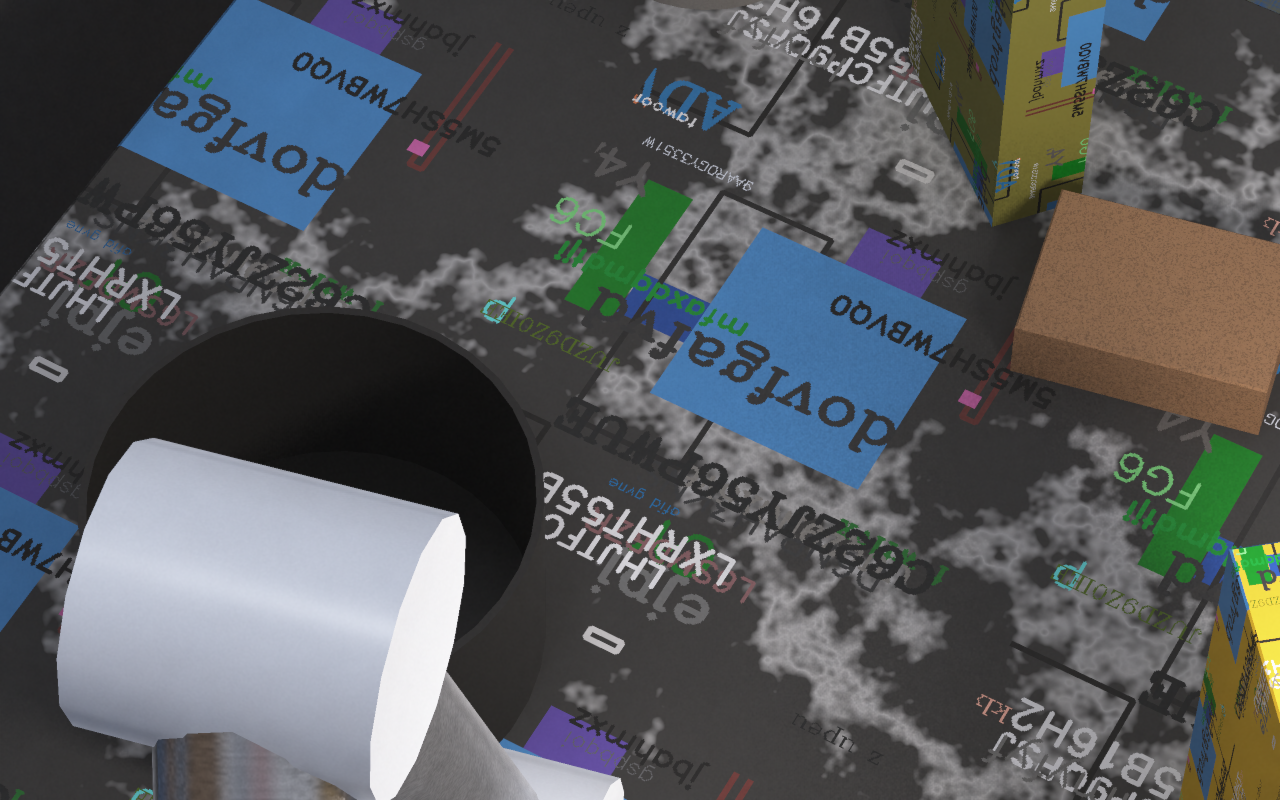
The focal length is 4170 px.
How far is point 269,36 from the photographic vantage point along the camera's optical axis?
1.759m

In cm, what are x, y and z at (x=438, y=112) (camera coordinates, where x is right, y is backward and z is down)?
(-8.4, -173.6, -12.0)

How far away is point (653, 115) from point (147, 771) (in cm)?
36.2

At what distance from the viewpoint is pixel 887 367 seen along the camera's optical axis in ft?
5.452

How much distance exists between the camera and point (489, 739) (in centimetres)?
119.0

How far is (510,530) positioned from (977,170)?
250 mm

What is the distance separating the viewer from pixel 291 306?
1.682 meters

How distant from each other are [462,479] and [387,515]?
647 millimetres

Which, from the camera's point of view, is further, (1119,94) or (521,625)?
(1119,94)

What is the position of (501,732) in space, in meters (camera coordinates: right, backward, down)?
(-0.052, -1.564, 0.125)

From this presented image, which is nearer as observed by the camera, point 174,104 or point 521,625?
point 521,625

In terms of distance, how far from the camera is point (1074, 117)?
1.655 metres

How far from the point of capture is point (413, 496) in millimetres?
1626

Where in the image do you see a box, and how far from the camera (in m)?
(1153, 312), 1.637 m

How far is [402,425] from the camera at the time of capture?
1615 mm

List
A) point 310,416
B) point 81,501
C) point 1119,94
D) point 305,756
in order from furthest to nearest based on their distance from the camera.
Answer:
point 1119,94
point 310,416
point 81,501
point 305,756

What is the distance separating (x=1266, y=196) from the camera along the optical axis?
1.706 meters

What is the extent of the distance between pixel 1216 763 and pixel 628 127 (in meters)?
0.424
